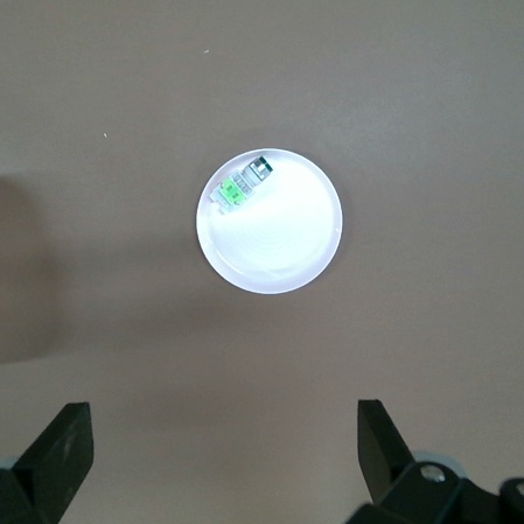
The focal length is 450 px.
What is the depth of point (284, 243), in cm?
58.6
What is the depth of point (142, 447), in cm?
64.2
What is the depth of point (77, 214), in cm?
59.8
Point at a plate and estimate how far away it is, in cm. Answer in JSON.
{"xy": [269, 246], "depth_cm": 58.8}
